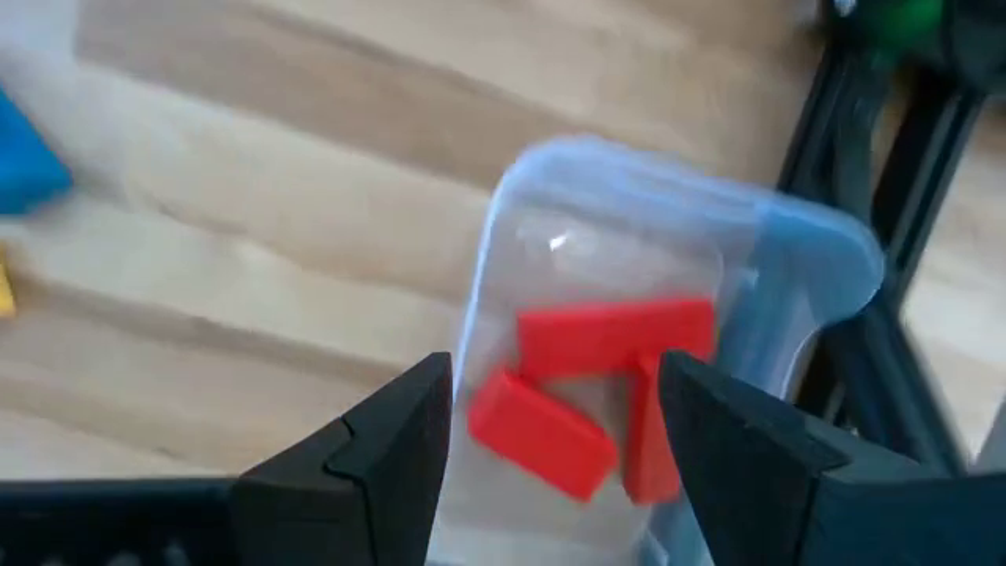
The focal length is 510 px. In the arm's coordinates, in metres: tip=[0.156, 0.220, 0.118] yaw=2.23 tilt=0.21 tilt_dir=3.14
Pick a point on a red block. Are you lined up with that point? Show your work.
Red block: at (528, 426)
Going straight down, the gripper lands at: (497, 271)
Offset right in the picture ≈ 0.010 m
Offset up in the picture ≈ -0.061 m
Picture right, in the arm's axes = (cos(yaw), sin(yaw)) = (cos(2.23), sin(2.23)) = (-0.612, 0.790)
Picture up, in the arm's axes = (-sin(yaw), cos(yaw)) = (-0.790, -0.612)
Move = offset right × picture right + offset up × picture up = 0.010 × (-0.612, 0.790) + (-0.061) × (-0.790, -0.612) = (0.042, 0.045) m
Goal = tip + move = (0.156, 0.220) + (0.042, 0.045) = (0.198, 0.265) m
Length of the move = √(0.042² + 0.045²) = 0.062 m
Lined up (within 0.02 m)? 0.062 ≥ 0.02, so no
